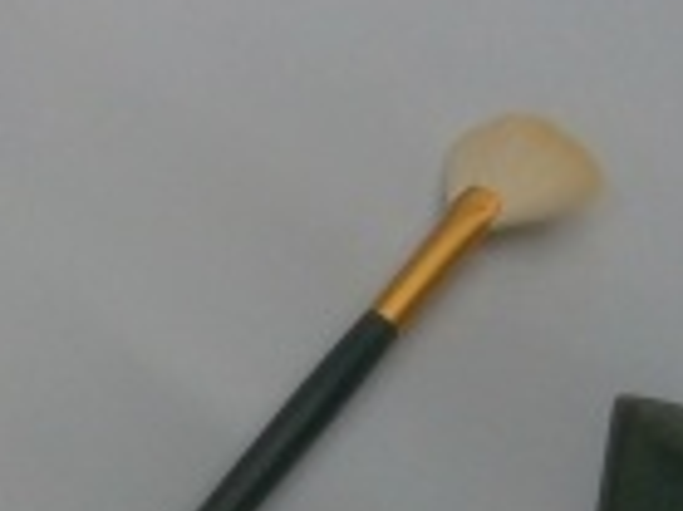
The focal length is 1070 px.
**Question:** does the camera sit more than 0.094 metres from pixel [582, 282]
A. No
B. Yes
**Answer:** B.

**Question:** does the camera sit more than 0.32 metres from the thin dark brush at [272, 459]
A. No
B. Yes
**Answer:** A.

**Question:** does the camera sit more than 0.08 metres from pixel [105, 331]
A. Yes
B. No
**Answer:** A.

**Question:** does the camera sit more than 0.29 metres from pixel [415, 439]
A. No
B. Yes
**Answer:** A.

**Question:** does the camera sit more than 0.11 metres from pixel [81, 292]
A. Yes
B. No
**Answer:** A.

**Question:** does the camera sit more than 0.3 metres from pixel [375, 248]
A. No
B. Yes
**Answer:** A.

